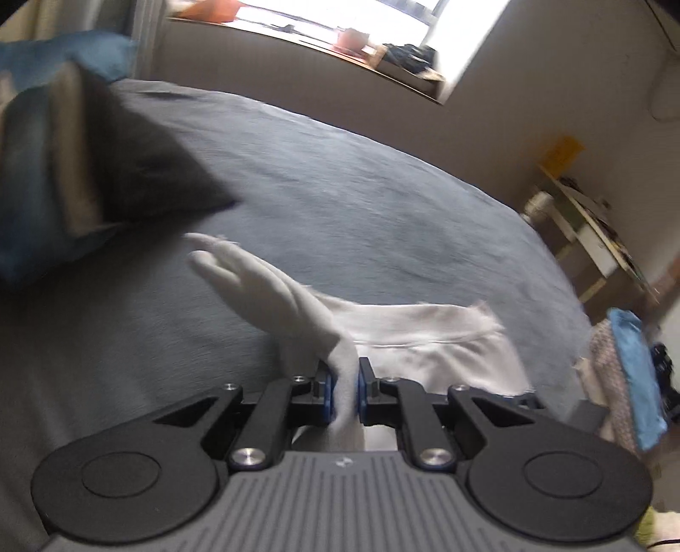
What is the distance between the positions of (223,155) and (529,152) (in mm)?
1729

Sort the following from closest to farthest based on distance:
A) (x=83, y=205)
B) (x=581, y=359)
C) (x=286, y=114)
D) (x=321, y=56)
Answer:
(x=83, y=205), (x=581, y=359), (x=286, y=114), (x=321, y=56)

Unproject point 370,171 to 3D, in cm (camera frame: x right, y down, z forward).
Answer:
(6.7, -27.2, 69.0)

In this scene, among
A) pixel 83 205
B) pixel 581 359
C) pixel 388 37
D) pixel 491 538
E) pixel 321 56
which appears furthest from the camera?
pixel 388 37

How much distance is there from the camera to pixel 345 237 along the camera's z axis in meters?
0.484

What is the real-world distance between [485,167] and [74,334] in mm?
1891

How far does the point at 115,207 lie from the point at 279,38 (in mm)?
1407

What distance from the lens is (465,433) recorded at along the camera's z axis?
0.253 ft

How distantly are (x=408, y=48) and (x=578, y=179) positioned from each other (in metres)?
1.319

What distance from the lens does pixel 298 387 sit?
10.4 cm

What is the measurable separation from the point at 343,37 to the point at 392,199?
5.064ft

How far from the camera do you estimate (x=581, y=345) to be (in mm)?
628

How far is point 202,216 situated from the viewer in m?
0.392

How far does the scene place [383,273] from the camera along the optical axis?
0.466 meters

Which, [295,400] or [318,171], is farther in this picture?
[318,171]

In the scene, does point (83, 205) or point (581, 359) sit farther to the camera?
point (581, 359)

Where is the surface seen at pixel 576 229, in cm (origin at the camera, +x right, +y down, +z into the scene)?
(118.7, -30.9, 126.0)

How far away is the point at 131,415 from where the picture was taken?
21.0cm

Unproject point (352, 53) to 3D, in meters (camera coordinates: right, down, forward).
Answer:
(0.065, -1.380, 1.475)

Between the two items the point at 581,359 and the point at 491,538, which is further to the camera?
the point at 581,359

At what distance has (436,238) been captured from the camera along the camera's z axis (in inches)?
23.85

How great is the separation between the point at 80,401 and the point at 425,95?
67.51 inches

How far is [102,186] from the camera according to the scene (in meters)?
0.262
